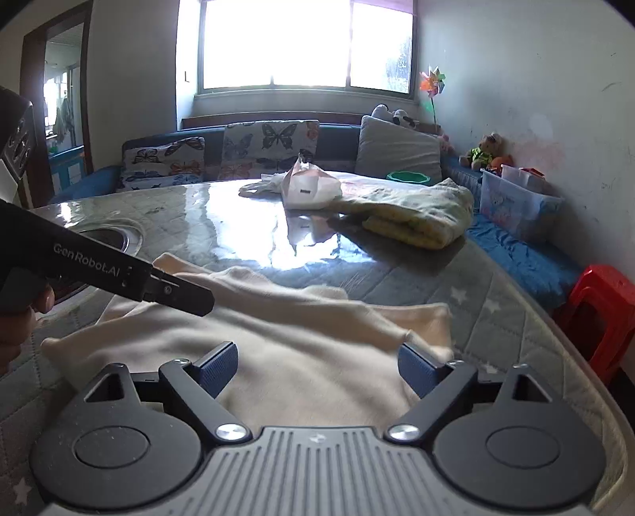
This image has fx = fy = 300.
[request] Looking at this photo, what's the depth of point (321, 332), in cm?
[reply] About 19.8 cm from the camera.
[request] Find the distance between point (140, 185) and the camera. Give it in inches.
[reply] Point (140, 185) sits about 60.0 in away.
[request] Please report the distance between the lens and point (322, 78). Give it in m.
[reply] I'd estimate 2.325 m.
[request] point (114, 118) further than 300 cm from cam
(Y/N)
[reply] N.
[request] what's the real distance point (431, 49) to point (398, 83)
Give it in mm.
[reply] Estimated: 539 mm.
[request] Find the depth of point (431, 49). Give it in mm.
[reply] 1935 mm.
